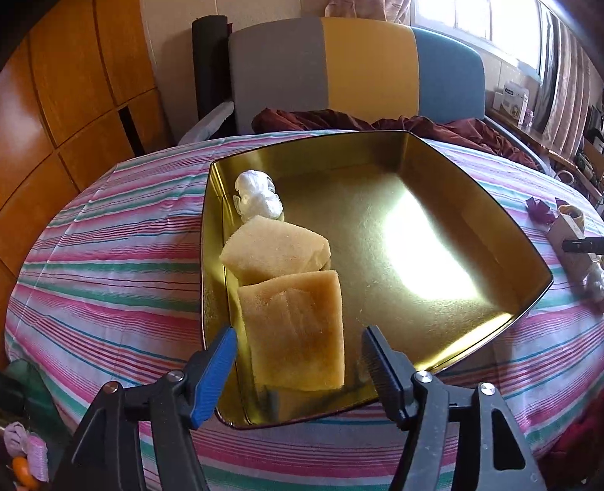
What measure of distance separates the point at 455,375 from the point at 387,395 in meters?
0.107

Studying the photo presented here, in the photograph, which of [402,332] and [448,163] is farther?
[448,163]

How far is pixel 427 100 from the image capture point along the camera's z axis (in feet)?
2.428

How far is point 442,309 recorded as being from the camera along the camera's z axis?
0.166 meters

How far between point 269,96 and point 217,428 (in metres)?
0.990

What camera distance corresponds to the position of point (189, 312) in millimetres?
185

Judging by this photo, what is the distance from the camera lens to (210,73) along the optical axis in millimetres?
765

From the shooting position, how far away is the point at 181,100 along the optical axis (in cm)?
99.6

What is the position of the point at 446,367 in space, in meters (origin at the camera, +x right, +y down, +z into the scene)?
(0.072, 0.059, 0.090)

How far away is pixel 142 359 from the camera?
0.154 metres

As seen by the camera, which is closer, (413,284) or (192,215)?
(413,284)

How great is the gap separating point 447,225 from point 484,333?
0.128 metres

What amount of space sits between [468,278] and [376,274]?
9.5 cm

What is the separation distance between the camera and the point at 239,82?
2.507ft

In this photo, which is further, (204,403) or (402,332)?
(402,332)

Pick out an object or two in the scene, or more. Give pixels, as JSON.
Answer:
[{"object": "gold tin", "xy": [535, 288]}]

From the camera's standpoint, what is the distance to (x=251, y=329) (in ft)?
0.424

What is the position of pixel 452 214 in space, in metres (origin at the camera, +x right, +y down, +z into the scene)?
(0.180, -0.040, 0.241)
